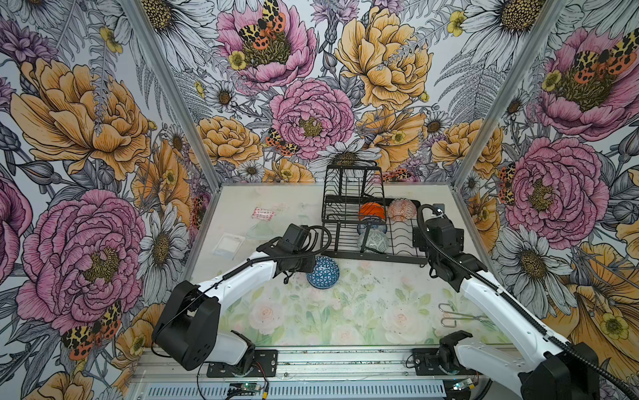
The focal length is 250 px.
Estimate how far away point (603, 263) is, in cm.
61.8
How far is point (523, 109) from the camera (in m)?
0.865
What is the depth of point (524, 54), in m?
0.814
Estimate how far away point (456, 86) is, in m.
0.920
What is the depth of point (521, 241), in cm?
87.7
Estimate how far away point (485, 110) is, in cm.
98.9
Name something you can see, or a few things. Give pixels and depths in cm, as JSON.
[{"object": "metal tongs", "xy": [439, 304], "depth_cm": 86.8}]
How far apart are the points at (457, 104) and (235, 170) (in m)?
1.002
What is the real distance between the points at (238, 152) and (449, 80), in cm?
89.3
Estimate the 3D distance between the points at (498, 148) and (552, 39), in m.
0.358
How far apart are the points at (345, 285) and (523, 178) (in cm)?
71.7
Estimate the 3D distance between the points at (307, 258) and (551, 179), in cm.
77.4
